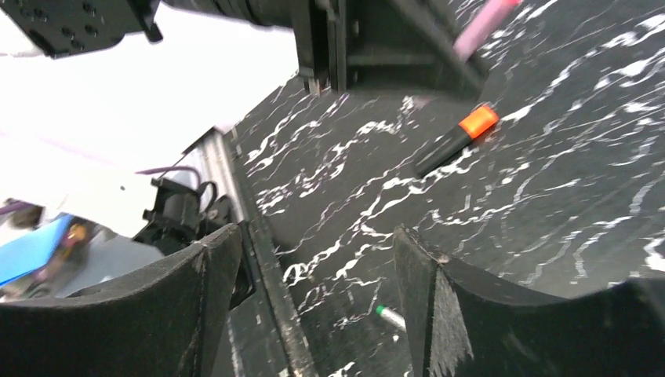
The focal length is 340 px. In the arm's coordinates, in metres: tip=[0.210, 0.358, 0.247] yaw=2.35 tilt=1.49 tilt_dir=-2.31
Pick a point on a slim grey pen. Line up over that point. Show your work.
Slim grey pen: pixel (390, 316)
Spot straight below the gripper: (450, 331)
Error right in the image ~ -0.054 m
Error up in the image ~ 0.019 m
Image right, in the arm's axes = (cos(yaw), sin(yaw)) = (cos(2.35), sin(2.35)) = (-0.703, 0.711)
Image up, in the arm's axes = (-sin(yaw), cos(yaw)) = (-0.711, -0.703)
Move = error right * image right + error up * image up = -0.054 * (-0.703, 0.711) + 0.019 * (-0.711, -0.703) = (0.024, -0.052) m
Target = tip + move = (0.210, 0.358) + (0.024, -0.052) = (0.234, 0.306) m
Distance to move = sqrt(0.024**2 + (-0.052)**2) = 0.057 m
Lined up already (within 0.02 m)? 0.057 >= 0.02, so no
